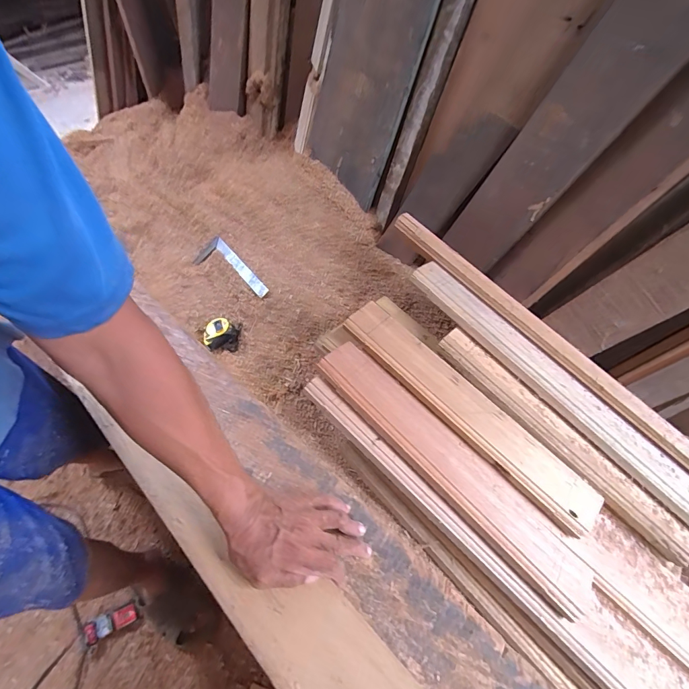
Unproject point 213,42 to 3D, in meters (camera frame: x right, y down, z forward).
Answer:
(-0.406, -0.938, 1.218)

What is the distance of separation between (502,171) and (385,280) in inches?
13.81

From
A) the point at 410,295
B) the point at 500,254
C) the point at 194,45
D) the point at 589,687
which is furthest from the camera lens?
the point at 194,45

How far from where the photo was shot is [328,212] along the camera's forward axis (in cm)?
104.8

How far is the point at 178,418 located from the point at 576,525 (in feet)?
1.887

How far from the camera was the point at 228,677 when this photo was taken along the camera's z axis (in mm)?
854

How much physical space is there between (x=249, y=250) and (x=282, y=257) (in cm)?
8.8

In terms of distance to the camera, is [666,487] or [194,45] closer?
[666,487]

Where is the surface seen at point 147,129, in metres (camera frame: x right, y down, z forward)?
(-0.755, -0.824, 1.496)

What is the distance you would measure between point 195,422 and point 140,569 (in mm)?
685

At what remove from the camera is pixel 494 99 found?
0.709 meters

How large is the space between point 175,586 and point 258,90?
4.733ft

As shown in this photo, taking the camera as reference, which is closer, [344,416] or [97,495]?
[344,416]

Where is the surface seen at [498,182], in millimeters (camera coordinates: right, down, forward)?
(303, -315, 741)

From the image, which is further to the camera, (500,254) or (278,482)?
(500,254)

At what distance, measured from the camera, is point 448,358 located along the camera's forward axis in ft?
2.235

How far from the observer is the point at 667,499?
1.848ft

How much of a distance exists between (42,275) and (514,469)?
24.08 inches

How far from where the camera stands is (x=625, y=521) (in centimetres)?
57.0

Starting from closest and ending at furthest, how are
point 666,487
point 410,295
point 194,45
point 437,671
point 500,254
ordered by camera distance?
point 437,671
point 666,487
point 500,254
point 410,295
point 194,45

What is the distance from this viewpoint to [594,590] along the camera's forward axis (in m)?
0.534

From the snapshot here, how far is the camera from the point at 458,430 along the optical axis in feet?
1.999

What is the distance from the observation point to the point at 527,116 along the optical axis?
0.676 m
